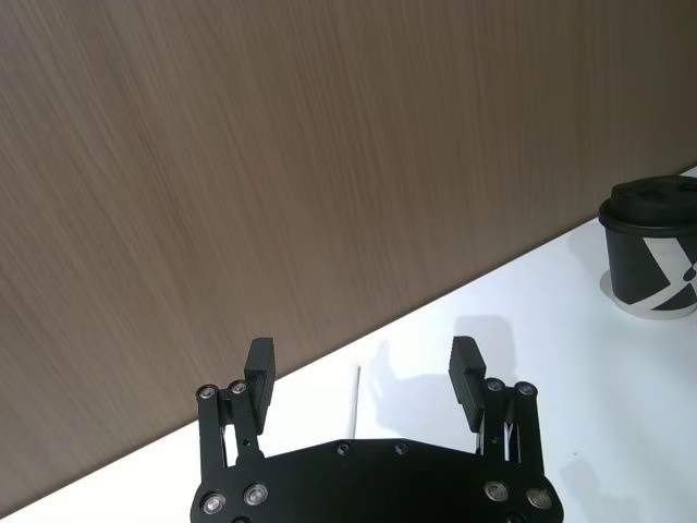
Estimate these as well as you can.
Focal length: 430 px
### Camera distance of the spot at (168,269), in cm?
Roughly 35.7 centimeters.

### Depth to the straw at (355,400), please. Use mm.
About 377 millimeters from the camera.

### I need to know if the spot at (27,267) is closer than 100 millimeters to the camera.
No.

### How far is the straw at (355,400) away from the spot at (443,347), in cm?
My estimate is 10.0 centimeters.

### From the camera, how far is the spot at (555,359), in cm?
Roughly 35.9 centimeters from the viewpoint.

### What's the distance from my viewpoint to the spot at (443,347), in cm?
Close to 41.1 centimeters.

